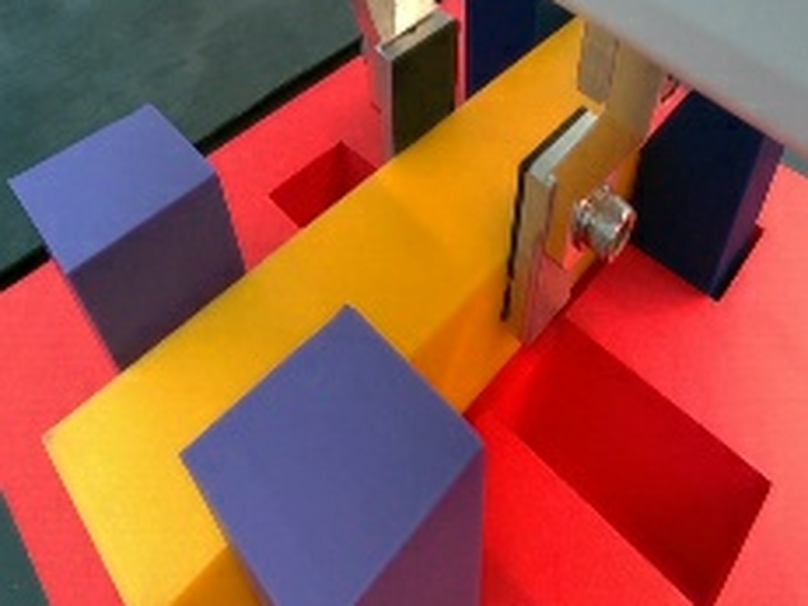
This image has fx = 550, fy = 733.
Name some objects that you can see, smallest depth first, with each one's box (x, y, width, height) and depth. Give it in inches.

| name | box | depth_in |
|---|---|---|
| purple block | [10, 105, 235, 263] | 3.9 |
| dark blue block | [633, 91, 151, 207] | 5.8 |

